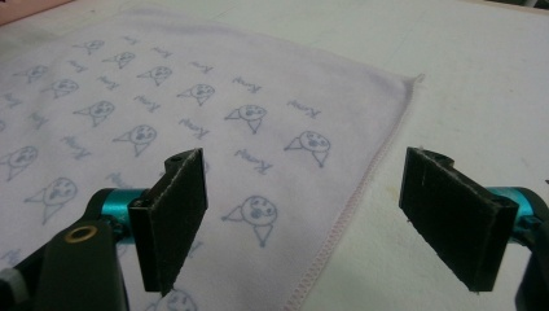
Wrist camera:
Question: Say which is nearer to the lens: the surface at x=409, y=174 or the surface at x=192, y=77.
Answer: The surface at x=409, y=174

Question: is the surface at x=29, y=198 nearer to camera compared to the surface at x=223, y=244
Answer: No

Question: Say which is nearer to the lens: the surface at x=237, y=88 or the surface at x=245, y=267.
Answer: The surface at x=245, y=267

